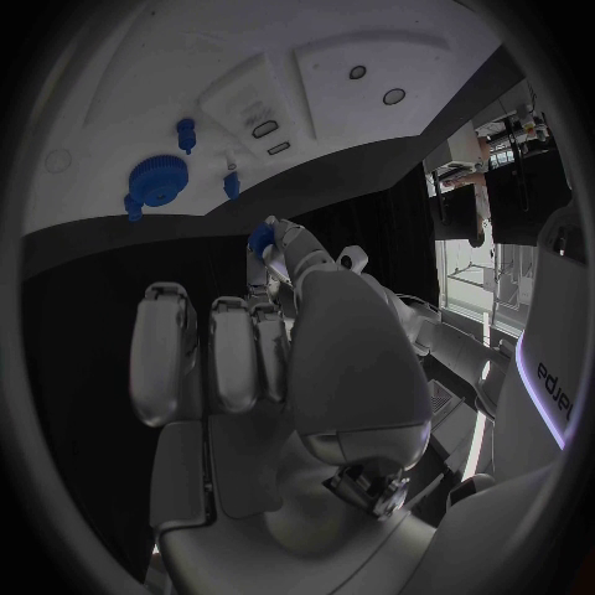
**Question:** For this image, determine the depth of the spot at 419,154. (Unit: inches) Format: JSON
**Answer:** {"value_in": 9.0}

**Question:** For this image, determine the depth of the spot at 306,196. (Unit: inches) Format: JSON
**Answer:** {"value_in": 16.0}

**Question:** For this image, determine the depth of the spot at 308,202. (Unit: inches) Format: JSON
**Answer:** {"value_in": 18.6}

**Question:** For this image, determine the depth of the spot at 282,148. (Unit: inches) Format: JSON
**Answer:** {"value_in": 6.0}

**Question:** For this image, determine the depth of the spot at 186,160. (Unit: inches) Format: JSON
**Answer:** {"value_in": 4.7}

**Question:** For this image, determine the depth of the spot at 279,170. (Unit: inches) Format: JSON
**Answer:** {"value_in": 8.9}

